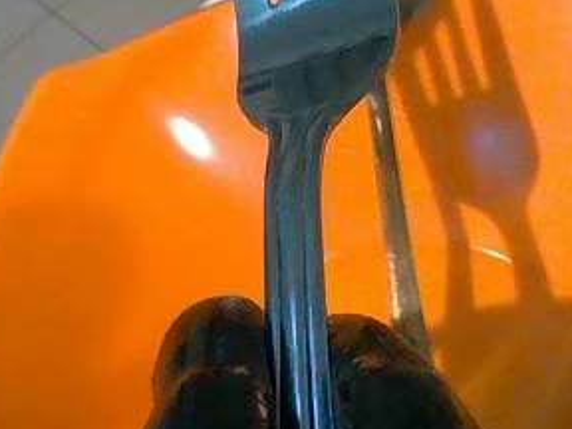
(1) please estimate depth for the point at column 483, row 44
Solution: Its depth is about 18.6 cm.
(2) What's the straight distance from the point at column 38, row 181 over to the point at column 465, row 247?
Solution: approx 9.8 cm
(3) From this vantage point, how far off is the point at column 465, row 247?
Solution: The depth is 19.0 cm.
